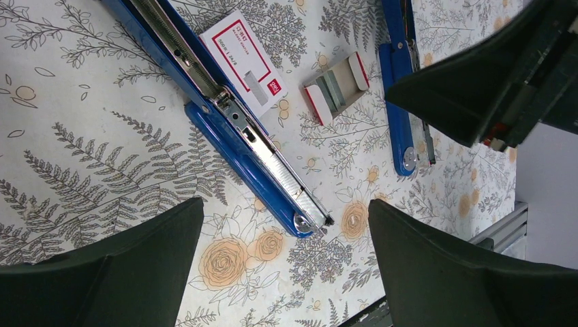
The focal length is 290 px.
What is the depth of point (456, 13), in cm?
40.3
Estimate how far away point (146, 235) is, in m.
0.092
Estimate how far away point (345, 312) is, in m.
0.312
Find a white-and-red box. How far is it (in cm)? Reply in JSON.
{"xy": [234, 45], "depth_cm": 20.1}
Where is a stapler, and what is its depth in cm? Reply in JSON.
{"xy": [219, 114], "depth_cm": 18.2}
